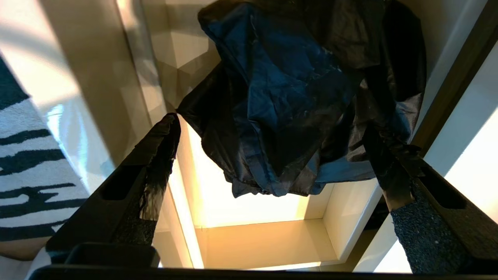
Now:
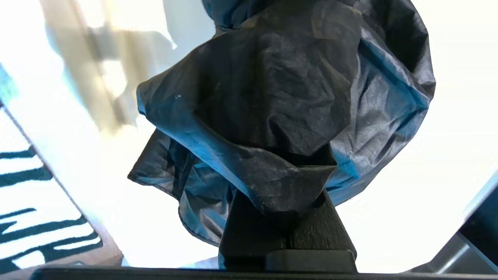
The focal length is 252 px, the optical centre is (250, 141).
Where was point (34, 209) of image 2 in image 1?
[73, 184]
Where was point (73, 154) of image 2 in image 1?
hidden
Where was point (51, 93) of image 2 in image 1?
hidden
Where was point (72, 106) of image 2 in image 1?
hidden
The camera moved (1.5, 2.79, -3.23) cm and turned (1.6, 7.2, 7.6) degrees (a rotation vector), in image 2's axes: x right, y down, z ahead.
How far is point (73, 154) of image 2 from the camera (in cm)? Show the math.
Match in image 1: hidden, so can't triangulate
Estimated depth: about 58.2 cm
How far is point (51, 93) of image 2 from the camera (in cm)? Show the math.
Match in image 1: hidden, so can't triangulate
Estimated depth: about 49.4 cm
